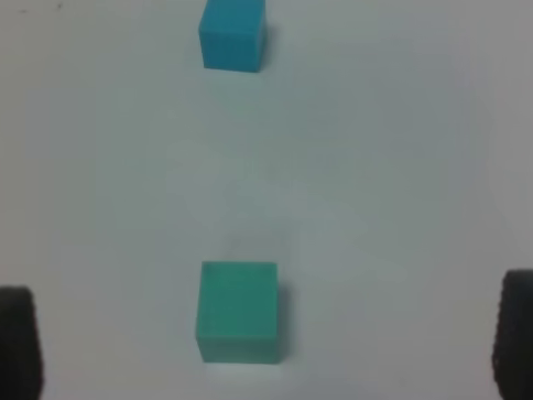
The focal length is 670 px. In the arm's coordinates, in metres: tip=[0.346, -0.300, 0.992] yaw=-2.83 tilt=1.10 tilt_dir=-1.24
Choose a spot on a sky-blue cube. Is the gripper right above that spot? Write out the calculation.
Sky-blue cube: pixel (234, 29)
Spot straight below the gripper: below the image
Offset right in the image ≈ -0.003 m
Offset up in the image ≈ 0.277 m
Image right, in the arm's axes = (cos(yaw), sin(yaw)) = (cos(-2.83), sin(-2.83)) = (-0.952, -0.307)
Image up, in the arm's axes = (-sin(yaw), cos(yaw)) = (0.307, -0.952)
Move = offset right × image right + offset up × image up = -0.003 × (-0.952, -0.307) + 0.277 × (0.307, -0.952) = (0.088, -0.263) m
Goal = tip + move = (0.346, -0.300) + (0.088, -0.263) = (0.434, -0.563) m
Distance to move = √(0.088² + (-0.263)²) = 0.277 m
Lined up (within 0.02 m)? 0.277 ≥ 0.02, so no
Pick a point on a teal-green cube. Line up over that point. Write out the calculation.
Teal-green cube: pixel (237, 312)
Spot straight below the gripper: below the image
Offset right in the image ≈ -0.005 m
Offset up in the image ≈ 0.088 m
Image right, in the arm's axes = (cos(yaw), sin(yaw)) = (cos(-2.83), sin(-2.83)) = (-0.952, -0.307)
Image up, in the arm's axes = (-sin(yaw), cos(yaw)) = (0.307, -0.952)
Move = offset right × image right + offset up × image up = -0.005 × (-0.952, -0.307) + 0.088 × (0.307, -0.952) = (0.032, -0.082) m
Goal = tip + move = (0.346, -0.300) + (0.032, -0.082) = (0.378, -0.382) m
Distance to move = √(0.032² + (-0.082)²) = 0.088 m
Lined up before the move (within 0.02 m)? 0.088 ≥ 0.02, so no
